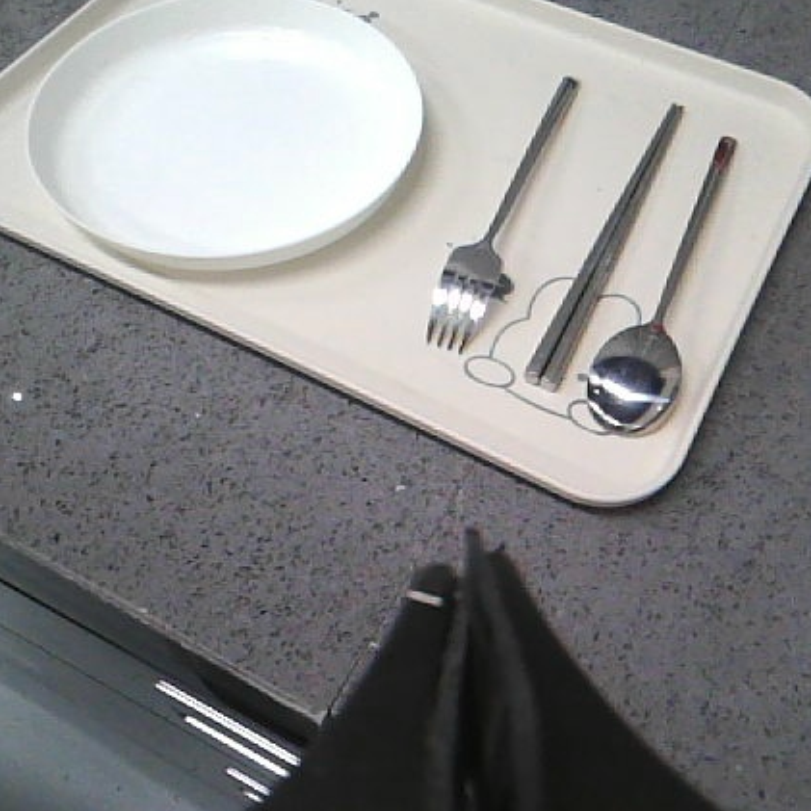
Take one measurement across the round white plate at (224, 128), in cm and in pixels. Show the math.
Physical span: about 18.1 cm
Edges: (29, 130), (418, 130)
Span in the image = 418 - 29 = 389 px
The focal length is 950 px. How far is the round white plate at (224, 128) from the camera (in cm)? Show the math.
Distance = focal length * physical span / span in the image = 950 * 18.1 / 389 = 44.2 cm
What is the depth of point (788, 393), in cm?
39.3
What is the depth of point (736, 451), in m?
0.377
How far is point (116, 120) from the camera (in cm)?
46.9
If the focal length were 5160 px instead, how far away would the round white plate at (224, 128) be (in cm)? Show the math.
Distance = focal length * physical span / span in the image = 5160 * 18.1 / 389 = 240.1 cm
